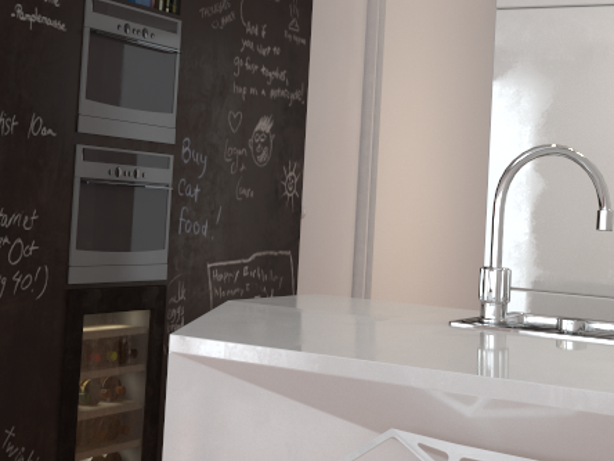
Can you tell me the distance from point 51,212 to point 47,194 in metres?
0.06

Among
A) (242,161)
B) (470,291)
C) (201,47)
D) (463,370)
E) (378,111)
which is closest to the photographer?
(463,370)

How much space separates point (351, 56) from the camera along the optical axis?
6099 mm

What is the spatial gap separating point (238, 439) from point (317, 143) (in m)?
3.55

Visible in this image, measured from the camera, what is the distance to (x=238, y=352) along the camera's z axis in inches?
92.0

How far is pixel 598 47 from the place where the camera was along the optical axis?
396 centimetres

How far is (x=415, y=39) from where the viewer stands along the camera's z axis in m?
6.58

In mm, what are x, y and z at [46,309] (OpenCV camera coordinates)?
(-841, 256, 3930)

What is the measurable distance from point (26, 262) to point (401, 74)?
309cm

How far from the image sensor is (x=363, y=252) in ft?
20.5

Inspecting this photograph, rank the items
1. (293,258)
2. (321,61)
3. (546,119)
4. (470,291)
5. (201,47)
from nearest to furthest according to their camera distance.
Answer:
(546,119)
(201,47)
(293,258)
(321,61)
(470,291)

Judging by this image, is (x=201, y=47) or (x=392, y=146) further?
(x=392, y=146)

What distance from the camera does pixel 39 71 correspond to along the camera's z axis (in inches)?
150

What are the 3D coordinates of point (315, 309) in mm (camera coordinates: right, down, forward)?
(18, 178, 2838)

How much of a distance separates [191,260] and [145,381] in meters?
0.51

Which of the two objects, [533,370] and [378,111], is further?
[378,111]

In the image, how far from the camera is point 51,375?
3981mm

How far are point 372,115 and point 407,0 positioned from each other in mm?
693

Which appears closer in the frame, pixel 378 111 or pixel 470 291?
pixel 378 111

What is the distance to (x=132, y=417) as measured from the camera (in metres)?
4.40

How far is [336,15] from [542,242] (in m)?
2.24

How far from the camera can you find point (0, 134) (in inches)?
145

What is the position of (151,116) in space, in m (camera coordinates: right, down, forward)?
(-0.56, -0.41, 4.38)
